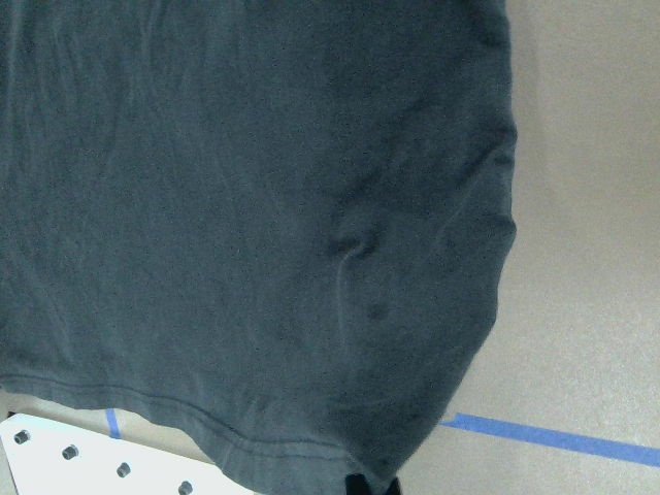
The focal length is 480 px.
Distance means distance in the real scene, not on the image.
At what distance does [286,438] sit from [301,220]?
12.6 cm

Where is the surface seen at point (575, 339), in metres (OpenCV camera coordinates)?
(0.117, 0.045, 0.227)

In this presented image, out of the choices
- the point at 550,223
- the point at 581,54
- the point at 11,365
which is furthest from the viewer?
the point at 11,365

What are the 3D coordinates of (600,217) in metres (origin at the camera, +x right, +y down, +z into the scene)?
(0.118, -0.013, 0.209)

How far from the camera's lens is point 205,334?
0.965ft

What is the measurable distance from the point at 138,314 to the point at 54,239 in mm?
86

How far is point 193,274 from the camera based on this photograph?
289mm

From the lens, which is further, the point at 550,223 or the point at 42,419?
the point at 42,419

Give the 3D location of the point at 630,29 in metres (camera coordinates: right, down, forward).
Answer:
(0.119, -0.086, 0.188)

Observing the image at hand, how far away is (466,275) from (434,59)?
0.10 meters

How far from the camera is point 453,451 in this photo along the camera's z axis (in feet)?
0.89

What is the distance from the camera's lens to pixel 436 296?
0.751 ft

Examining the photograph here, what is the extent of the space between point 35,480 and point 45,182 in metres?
0.30

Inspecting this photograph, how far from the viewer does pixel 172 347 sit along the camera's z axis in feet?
1.01

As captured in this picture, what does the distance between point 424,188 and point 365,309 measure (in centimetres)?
6.7

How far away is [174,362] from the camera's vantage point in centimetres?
31.0

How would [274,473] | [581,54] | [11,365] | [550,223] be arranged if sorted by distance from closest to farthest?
[581,54] → [550,223] → [274,473] → [11,365]

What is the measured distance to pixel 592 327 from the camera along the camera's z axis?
223 mm

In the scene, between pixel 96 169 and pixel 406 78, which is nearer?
pixel 406 78

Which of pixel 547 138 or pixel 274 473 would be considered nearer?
pixel 547 138

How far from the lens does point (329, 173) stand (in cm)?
23.7

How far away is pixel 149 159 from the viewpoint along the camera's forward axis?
0.935 ft

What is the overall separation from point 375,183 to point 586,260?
10.2cm
